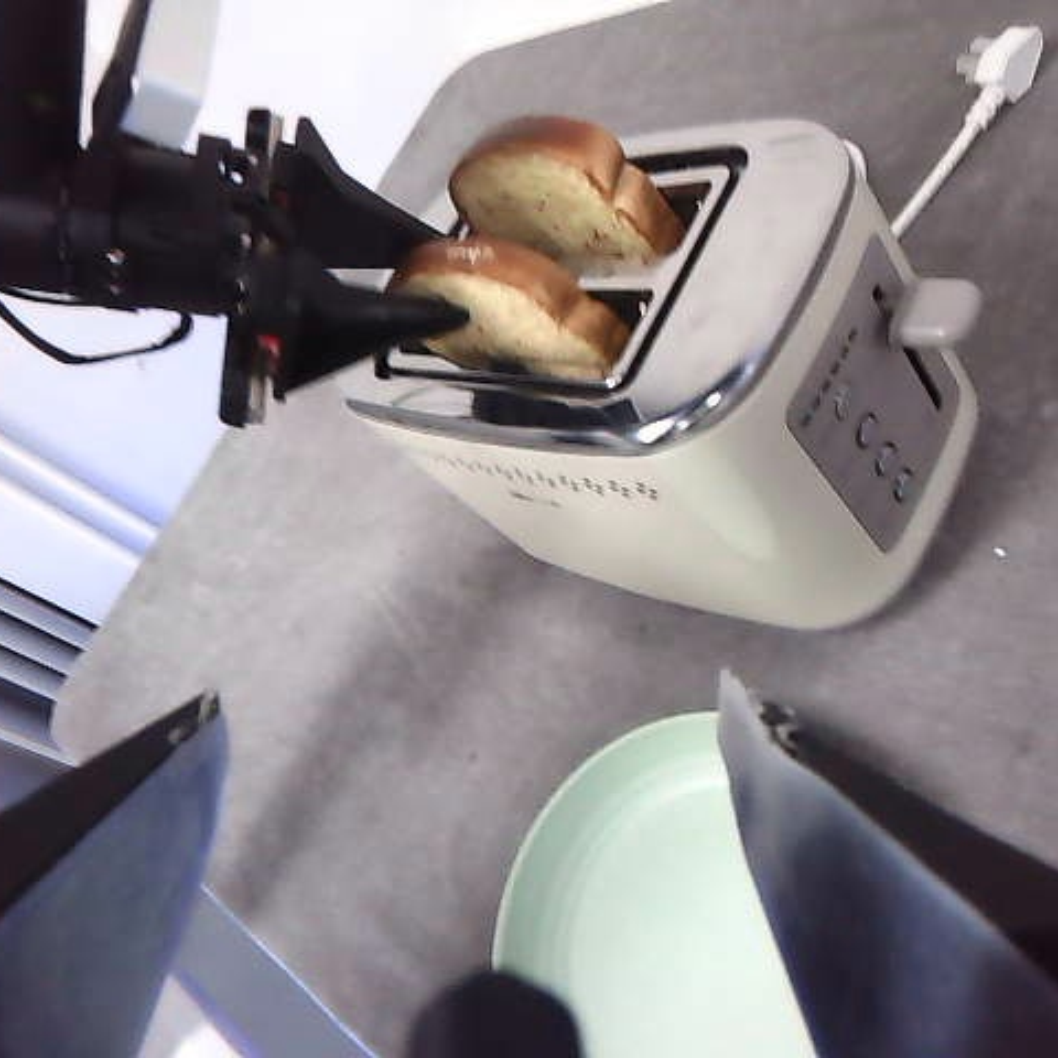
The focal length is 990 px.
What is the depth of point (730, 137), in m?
0.39
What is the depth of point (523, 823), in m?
0.53
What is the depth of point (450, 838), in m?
0.55
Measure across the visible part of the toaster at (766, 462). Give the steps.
True size ≈ 18.6 cm
Edge pixels: (597, 276), (889, 597)
Apparent size = √((889 - 597)² + (597 - 276)²) = 434 px
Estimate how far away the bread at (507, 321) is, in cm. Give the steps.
True size ≈ 4.7 cm
Edge pixels: (502, 364), (516, 245)
Apparent size = √((516 - 502)² + (364 - 245)²) = 120 px
Distance = focal length · true size / apparent size = 990 · 4.7 / 120 = 38.8 cm
